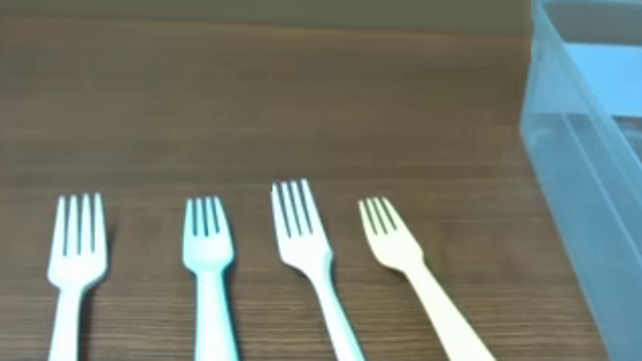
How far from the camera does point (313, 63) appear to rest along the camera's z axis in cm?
55.9

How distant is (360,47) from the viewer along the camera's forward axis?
1.927 ft

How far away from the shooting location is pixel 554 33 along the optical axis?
1.244 feet

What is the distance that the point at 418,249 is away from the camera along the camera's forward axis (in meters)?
0.37

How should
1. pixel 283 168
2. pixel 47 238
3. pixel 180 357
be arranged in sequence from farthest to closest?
pixel 283 168
pixel 47 238
pixel 180 357

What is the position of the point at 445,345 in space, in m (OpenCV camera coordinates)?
(0.060, 0.080, 0.312)

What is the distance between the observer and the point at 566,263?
1.182 feet

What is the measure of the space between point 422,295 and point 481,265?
0.05 metres

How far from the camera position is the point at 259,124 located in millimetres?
478

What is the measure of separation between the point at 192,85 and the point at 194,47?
7.1cm

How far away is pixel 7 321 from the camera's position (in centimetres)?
33.0

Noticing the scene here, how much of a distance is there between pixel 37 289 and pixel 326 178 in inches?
6.84

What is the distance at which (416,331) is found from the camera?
32.2cm

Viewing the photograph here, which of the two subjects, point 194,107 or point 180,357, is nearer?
point 180,357

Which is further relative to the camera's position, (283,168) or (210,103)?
(210,103)

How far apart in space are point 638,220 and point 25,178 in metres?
0.35

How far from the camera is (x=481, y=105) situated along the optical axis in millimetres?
506

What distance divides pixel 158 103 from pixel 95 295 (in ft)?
0.64

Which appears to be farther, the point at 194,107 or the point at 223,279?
the point at 194,107

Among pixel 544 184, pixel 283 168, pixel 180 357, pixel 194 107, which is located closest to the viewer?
pixel 180 357

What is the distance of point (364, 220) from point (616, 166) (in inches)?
6.15

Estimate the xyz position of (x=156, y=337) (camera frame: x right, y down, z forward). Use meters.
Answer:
(-0.076, 0.074, 0.321)

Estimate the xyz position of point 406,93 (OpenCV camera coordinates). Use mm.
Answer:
(70, -69, 519)
